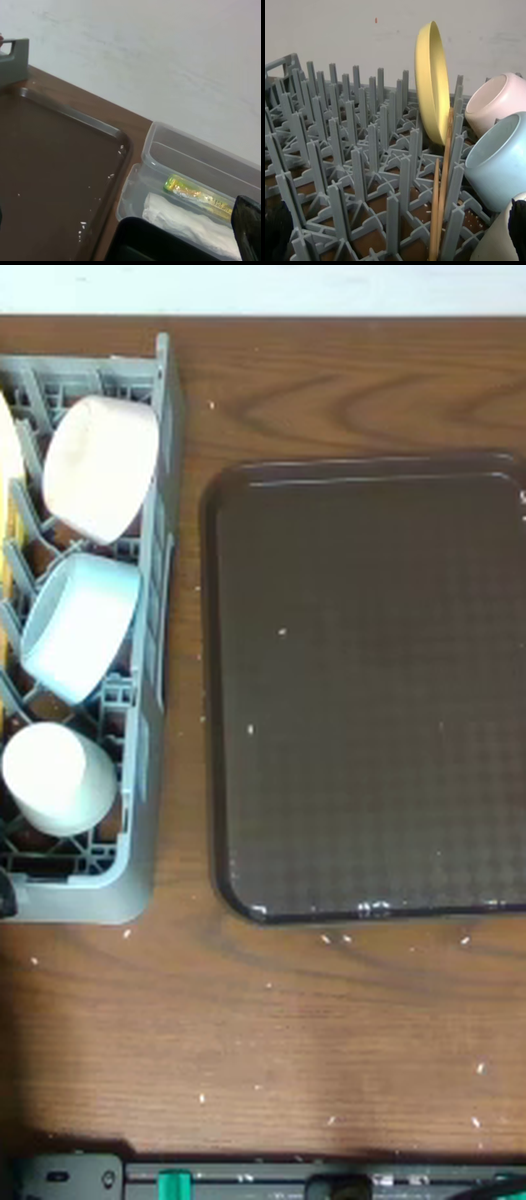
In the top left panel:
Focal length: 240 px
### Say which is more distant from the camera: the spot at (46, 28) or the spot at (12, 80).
spot at (46, 28)

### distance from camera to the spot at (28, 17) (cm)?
60.2

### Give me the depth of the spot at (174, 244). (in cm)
27.0

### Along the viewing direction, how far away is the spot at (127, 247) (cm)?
27.9

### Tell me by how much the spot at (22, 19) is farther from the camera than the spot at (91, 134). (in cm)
15.1

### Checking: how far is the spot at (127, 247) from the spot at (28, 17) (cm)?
60.7

